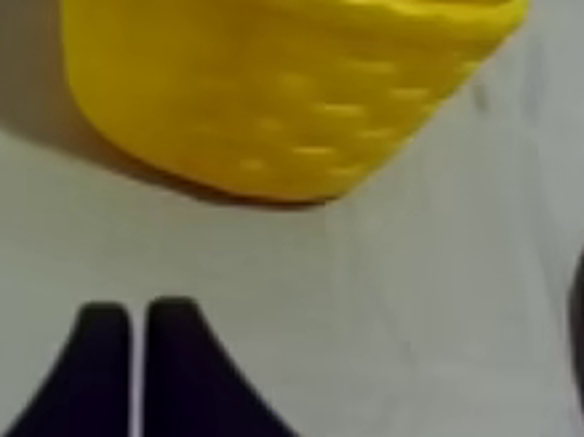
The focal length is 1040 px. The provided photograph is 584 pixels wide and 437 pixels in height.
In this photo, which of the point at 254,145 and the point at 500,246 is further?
the point at 500,246

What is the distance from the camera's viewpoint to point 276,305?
39.6 centimetres

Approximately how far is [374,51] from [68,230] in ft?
0.433

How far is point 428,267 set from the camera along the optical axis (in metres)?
0.443

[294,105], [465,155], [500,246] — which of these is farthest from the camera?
[465,155]

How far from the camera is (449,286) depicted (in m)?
0.439

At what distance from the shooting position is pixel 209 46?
1.190ft

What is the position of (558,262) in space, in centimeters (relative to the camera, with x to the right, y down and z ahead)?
(12.7, 2.2, 47.9)

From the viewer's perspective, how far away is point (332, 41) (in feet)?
1.186

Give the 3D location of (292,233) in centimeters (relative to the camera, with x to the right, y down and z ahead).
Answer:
(0.0, 0.6, 42.9)

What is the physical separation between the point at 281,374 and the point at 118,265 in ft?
0.239

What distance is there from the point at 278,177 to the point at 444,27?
0.094 m

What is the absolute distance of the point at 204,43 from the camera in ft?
1.191

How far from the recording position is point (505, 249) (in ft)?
1.548

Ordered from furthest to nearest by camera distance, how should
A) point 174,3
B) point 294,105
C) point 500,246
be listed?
point 500,246
point 294,105
point 174,3

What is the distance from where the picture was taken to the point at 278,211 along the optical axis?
435 millimetres

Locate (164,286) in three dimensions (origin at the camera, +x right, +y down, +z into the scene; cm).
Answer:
(-4.7, 2.5, 38.3)

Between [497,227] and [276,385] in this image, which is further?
[497,227]

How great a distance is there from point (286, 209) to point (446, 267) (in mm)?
76

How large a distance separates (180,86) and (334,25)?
65 millimetres

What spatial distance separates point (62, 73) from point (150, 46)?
0.090 meters

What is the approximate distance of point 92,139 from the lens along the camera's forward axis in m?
0.423
